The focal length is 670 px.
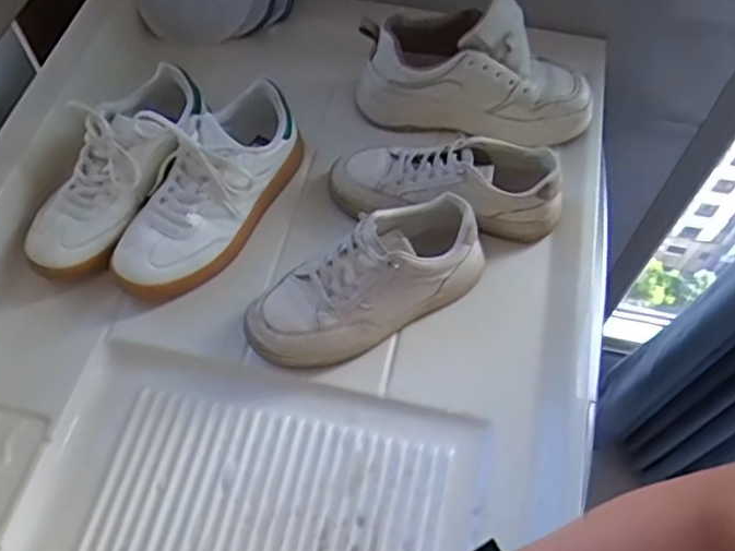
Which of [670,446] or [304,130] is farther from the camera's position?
[670,446]

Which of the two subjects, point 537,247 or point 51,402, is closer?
point 51,402

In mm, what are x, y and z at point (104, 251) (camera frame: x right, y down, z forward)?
(-244, -22, 620)

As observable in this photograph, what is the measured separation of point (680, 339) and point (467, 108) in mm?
608

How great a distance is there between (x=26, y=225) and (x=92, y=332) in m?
0.13

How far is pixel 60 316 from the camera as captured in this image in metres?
0.63

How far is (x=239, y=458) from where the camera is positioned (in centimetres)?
57.7

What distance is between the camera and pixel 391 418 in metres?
0.58

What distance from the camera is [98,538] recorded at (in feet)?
1.79

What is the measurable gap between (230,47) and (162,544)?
57.1 cm

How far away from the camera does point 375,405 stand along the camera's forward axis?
58.7cm

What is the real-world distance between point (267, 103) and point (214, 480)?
363 millimetres

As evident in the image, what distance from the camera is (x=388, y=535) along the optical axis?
53.7 centimetres

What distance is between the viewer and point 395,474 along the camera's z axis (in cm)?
56.1

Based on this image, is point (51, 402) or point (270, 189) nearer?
point (51, 402)

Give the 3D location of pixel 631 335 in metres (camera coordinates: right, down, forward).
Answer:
(0.575, 0.131, 1.452)

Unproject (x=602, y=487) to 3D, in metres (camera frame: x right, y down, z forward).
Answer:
(0.519, 0.468, 1.472)

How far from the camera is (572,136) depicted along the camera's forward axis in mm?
742

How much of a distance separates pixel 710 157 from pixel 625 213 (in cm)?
39.8

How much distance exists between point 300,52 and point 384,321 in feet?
1.33

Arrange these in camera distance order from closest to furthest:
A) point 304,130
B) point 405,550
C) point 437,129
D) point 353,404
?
point 405,550, point 353,404, point 437,129, point 304,130

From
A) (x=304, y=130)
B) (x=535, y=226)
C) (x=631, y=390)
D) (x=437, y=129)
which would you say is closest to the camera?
(x=535, y=226)

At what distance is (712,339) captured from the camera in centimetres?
101.9
